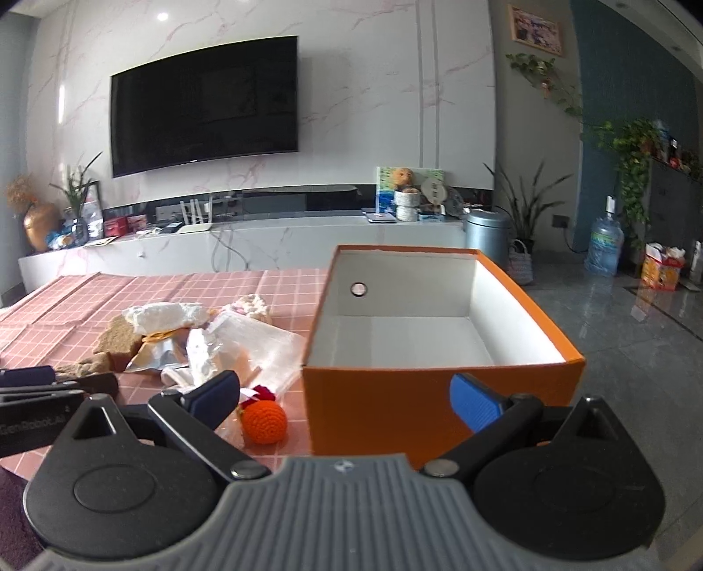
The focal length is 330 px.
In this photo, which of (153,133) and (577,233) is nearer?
(153,133)

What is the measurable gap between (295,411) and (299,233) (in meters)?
1.422

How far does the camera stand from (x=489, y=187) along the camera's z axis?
1.861 meters

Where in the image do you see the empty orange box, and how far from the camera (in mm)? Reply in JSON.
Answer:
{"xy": [440, 395], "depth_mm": 208}

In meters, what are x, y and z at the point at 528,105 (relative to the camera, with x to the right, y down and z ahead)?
(1.188, -1.244, 1.655)

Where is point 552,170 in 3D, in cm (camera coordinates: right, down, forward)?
(141.4, -86.1, 182.9)

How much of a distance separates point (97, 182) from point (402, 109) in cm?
203.3

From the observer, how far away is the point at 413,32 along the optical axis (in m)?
1.456

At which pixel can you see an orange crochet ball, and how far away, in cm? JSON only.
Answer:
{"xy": [264, 421], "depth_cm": 26.7}

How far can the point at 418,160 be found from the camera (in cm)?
178.6

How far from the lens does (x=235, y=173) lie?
1.753 m

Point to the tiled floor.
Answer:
[637,316]

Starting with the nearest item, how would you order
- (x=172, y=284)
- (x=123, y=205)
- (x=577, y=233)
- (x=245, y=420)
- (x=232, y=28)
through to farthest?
(x=245, y=420)
(x=172, y=284)
(x=232, y=28)
(x=123, y=205)
(x=577, y=233)

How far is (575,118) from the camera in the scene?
166.2 cm

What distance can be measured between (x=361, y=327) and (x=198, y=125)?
1.671m

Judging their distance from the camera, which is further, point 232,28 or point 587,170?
point 587,170

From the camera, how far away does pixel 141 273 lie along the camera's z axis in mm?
1671

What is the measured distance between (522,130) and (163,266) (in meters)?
2.365

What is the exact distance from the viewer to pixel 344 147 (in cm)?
173.9

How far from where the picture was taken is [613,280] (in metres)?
1.818
